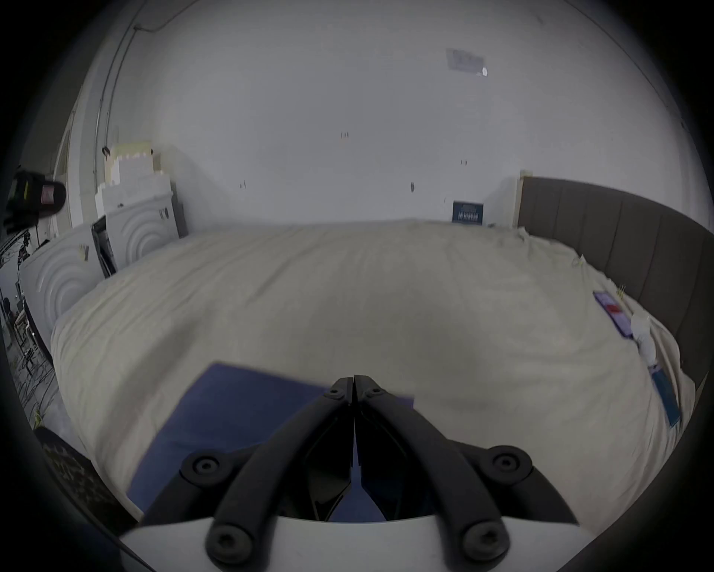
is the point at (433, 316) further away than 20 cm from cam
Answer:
Yes.
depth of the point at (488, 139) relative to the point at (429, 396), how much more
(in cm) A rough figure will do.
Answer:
Approx. 59 cm.
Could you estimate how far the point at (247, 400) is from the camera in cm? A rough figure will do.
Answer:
Approx. 19 cm.
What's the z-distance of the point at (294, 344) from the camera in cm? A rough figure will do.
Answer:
Approx. 27 cm.
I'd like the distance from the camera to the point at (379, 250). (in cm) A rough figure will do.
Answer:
Approx. 58 cm.
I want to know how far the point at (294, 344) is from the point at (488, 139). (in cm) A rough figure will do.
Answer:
Approx. 125 cm.
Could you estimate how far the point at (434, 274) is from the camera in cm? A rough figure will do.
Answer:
Approx. 44 cm.
